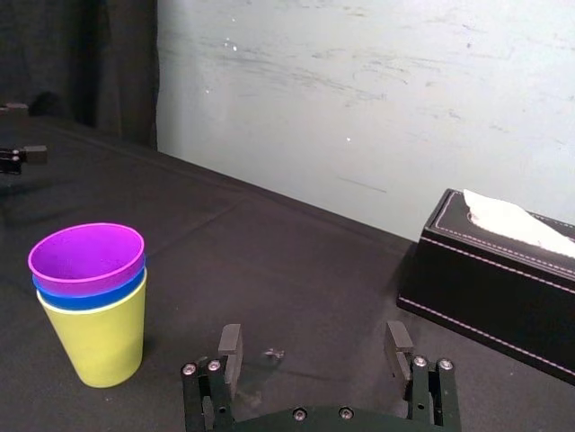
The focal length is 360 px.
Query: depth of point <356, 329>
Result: 33.2 cm
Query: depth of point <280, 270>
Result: 39.8 cm
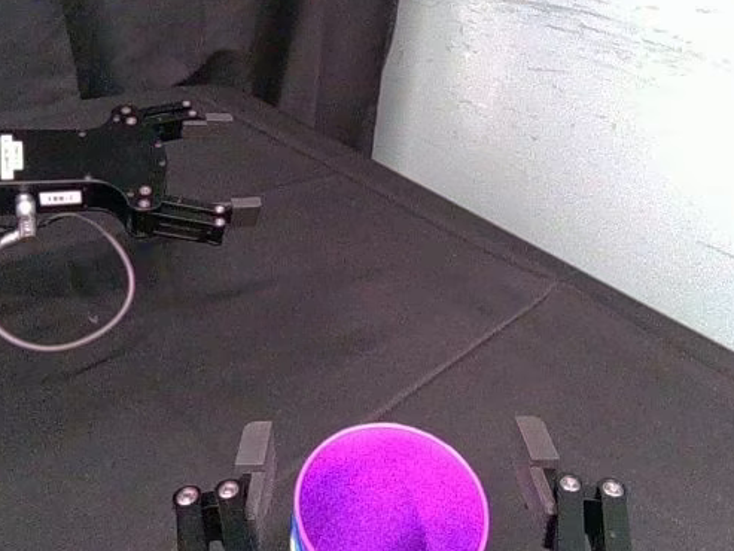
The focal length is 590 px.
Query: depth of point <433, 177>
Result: 97.0 cm
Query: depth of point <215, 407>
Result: 35.2 cm
